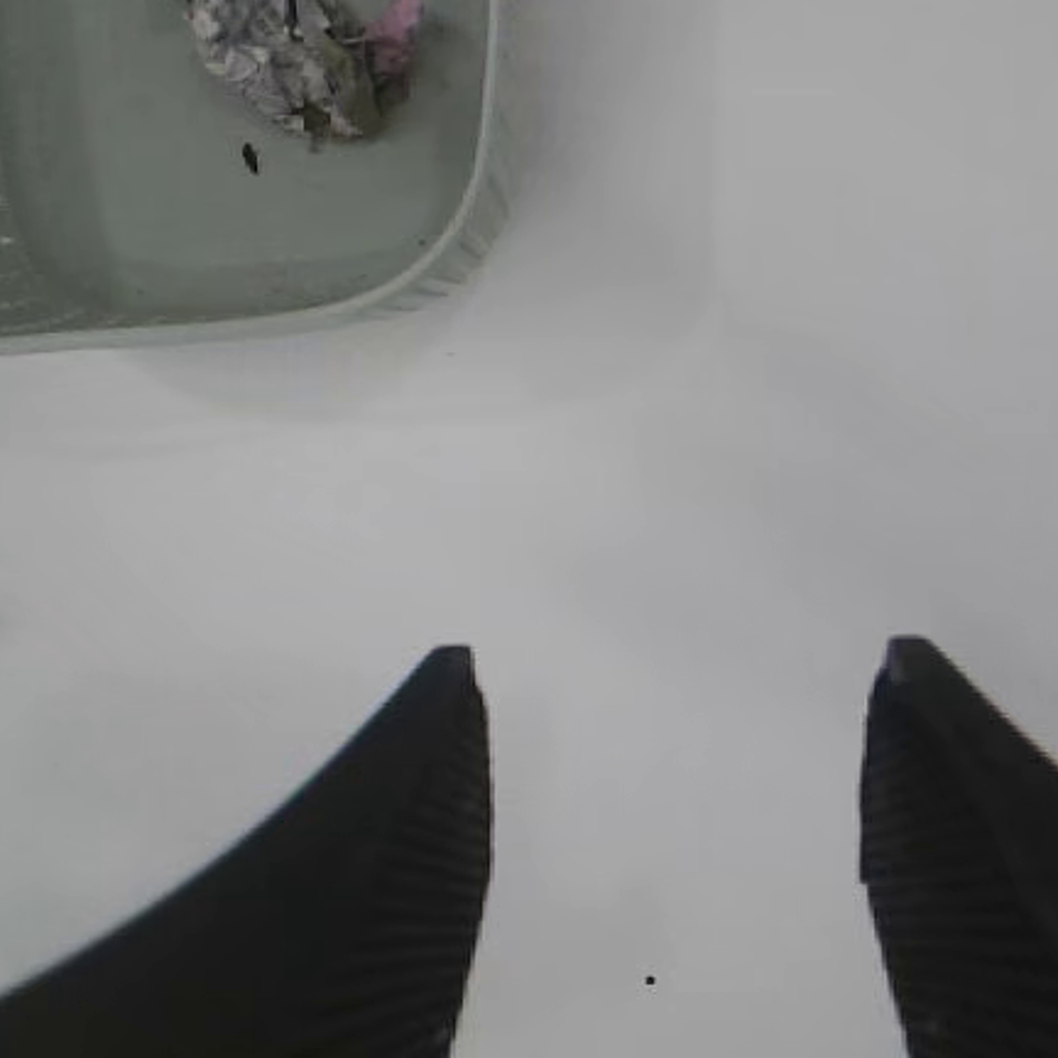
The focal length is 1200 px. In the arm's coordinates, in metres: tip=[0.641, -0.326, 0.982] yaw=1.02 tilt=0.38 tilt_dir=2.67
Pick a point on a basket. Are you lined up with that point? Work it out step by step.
Basket: pixel (79, 206)
Where the gripper would land: (677, 483)
Offset right in the image ≈ -0.155 m
Offset up in the image ≈ 0.073 m
Image right, in the arm's axes = (cos(yaw), sin(yaw)) = (cos(1.02), sin(1.02)) = (0.523, 0.852)
Image up, in the arm's axes = (-sin(yaw), cos(yaw)) = (-0.852, 0.523)
Move = offset right × image right + offset up × image up = -0.155 × (0.523, 0.852) + 0.073 × (-0.852, 0.523) = (-0.143, -0.094) m
New position = tip + move = (0.641, -0.326) + (-0.143, -0.094) = (0.498, -0.420) m
Distance to move = √((-0.143)² + (-0.094)²) = 0.171 m
Lined up (within 0.02 m)? 0.171 ≥ 0.02, so no
